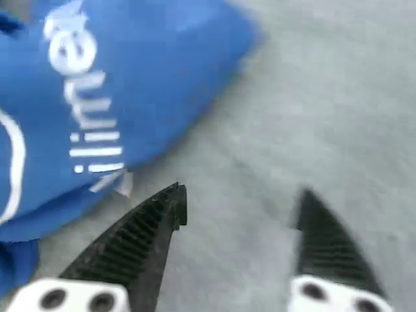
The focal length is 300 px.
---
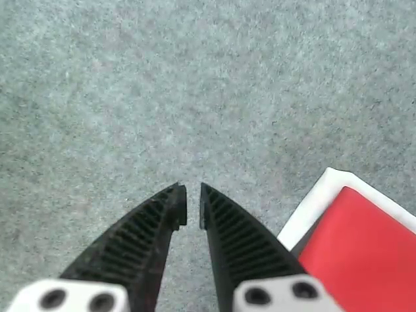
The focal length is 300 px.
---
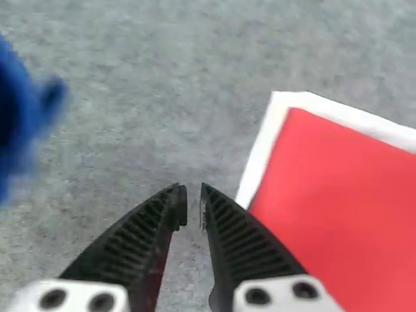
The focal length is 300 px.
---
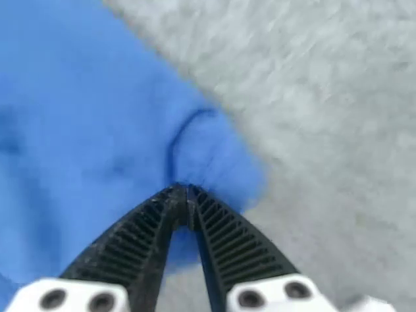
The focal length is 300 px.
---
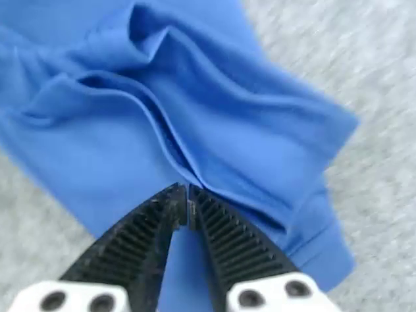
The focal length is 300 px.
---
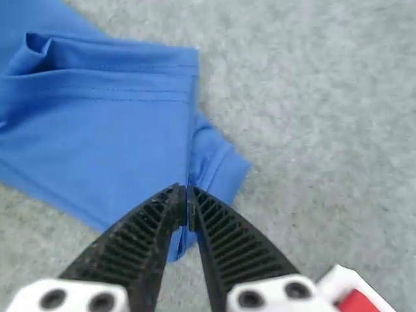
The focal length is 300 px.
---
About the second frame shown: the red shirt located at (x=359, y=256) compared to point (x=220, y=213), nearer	point (x=220, y=213)
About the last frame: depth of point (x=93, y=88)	0.186 meters
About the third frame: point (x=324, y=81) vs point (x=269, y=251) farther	point (x=324, y=81)
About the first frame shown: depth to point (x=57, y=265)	0.204 meters
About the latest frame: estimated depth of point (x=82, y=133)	0.188 meters
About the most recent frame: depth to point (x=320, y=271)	0.243 meters
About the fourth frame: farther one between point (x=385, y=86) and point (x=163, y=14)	point (x=385, y=86)
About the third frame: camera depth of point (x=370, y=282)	0.182 meters
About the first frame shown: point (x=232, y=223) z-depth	0.200 meters
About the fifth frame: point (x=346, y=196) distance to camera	0.166 meters
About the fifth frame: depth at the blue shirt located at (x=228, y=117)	0.138 meters
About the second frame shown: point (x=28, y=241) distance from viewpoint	0.218 meters
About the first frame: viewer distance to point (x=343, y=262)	0.087 meters
